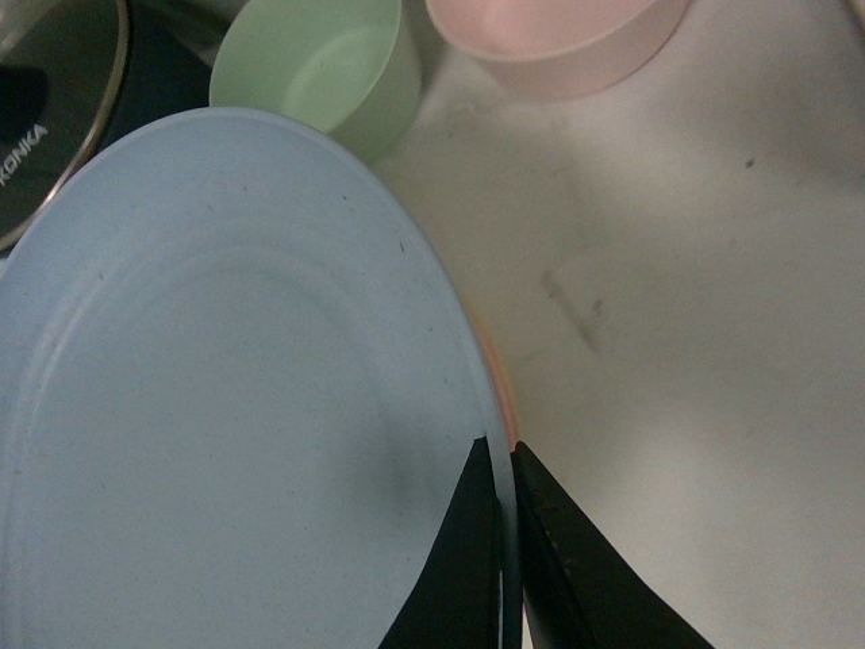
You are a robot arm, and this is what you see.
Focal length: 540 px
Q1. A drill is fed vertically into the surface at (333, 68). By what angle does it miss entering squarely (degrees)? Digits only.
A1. 6

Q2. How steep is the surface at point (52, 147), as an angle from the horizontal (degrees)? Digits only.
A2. 5

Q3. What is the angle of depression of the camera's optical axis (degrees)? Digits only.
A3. 60

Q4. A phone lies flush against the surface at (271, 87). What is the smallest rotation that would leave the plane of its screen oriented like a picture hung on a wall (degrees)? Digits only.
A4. 29

